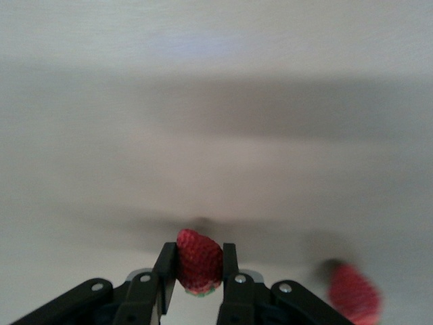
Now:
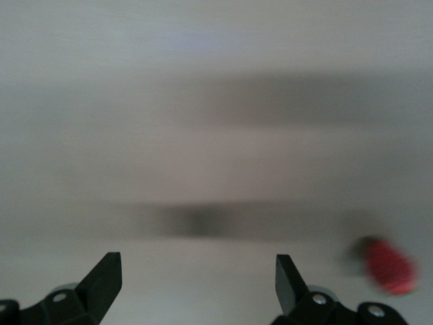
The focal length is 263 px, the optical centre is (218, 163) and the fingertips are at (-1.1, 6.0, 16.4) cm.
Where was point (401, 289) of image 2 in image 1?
[364, 323]
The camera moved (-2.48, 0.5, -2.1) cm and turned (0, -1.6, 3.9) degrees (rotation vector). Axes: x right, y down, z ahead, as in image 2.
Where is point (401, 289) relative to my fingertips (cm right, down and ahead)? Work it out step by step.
Same point in image 1: (364, 323)
Lens distortion: small
Without the rotation = (364, 323) rotated by (0, 1.6, -3.9) degrees = (385, 315)
Disparity in y = 315 - 289 = 26 px
Pixels from centre = 315 - 163 = 152 px
Depth = (focal length * move down - pixels from centre * move ahead) / disparity = (263 * 0.5 - 152 * (-2.1)) / 26 = (131.5 - (-319.2)) / 26 = 450.7 / 26 = 17.3 cm
Right of the camera ≈ 12.2 cm
Down from the camera ≈ 8.4 cm
Offset = (right, down, depth) - fingertips = (12.2, 8.4, 17.3) - (-1.1, 6.0, 16.4) = (13.3, 2.4, 0.9) cm
Between the fingers? no
